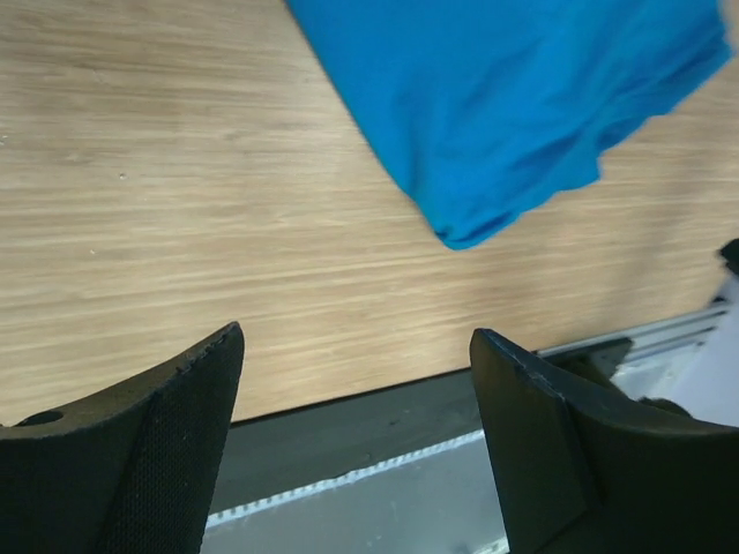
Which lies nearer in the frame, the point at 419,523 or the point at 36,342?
the point at 36,342

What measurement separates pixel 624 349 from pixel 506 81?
42.1 centimetres

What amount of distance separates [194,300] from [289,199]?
8.2cm

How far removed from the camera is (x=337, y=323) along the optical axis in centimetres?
32.4

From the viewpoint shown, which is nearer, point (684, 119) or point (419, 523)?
point (684, 119)

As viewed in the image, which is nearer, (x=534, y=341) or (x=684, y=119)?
(x=684, y=119)

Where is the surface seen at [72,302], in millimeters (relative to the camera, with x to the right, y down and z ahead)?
(-155, 12, 233)

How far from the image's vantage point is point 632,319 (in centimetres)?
52.4

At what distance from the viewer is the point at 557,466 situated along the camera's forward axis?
0.280 feet

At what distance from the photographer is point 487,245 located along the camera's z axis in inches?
13.54

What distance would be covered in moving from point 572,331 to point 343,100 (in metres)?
0.37

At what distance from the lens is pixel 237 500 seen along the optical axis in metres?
0.39

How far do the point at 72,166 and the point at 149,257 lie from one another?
57mm

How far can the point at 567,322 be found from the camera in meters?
0.46

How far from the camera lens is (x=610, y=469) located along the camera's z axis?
0.221 feet

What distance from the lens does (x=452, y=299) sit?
1.190 feet

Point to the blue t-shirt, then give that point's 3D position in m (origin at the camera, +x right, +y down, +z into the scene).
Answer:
[521,105], at (0.084, -0.096, 0.250)

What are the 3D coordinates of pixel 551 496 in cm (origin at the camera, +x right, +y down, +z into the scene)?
(3.5, 4.3, 8.8)
